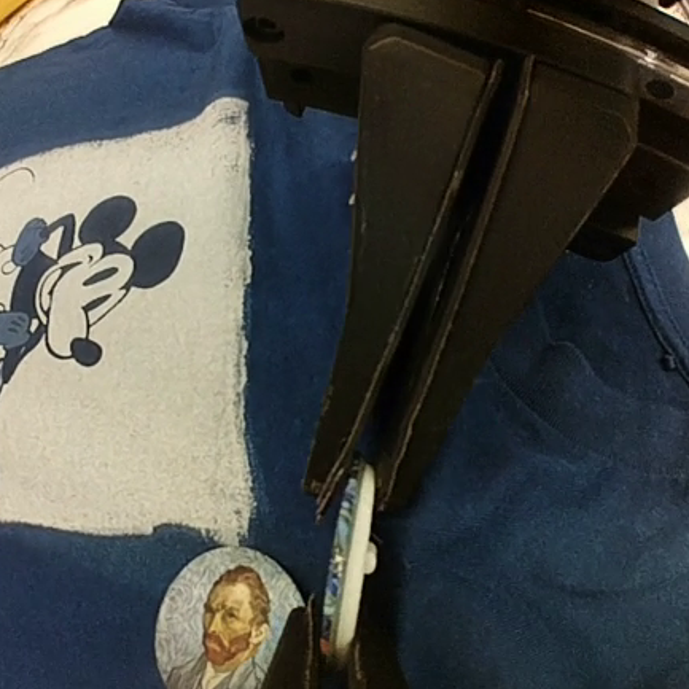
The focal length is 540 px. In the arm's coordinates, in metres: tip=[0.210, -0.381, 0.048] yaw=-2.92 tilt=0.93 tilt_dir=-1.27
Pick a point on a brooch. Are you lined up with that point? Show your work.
Brooch: at (352, 570)
Where the gripper would land if it went straight down: (334, 628)
Error right in the picture ≈ 0.005 m
Error up in the picture ≈ 0.010 m
Picture right, in the arm's axes = (cos(yaw), sin(yaw)) = (cos(-2.92), sin(-2.92)) = (-0.976, -0.220)
Picture up, in the arm's axes = (-sin(yaw), cos(yaw)) = (0.220, -0.976)
Move = error right × picture right + error up × picture up = 0.005 × (-0.976, -0.220) + 0.010 × (0.220, -0.976) = (-0.003, -0.011) m
Goal = tip + move = (0.210, -0.381) + (-0.003, -0.011) = (0.207, -0.392) m
Distance to move = √((-0.003)² + (-0.011)²) = 0.011 m
Lined up (within 0.02 m)? 0.011 < 0.02, so yes
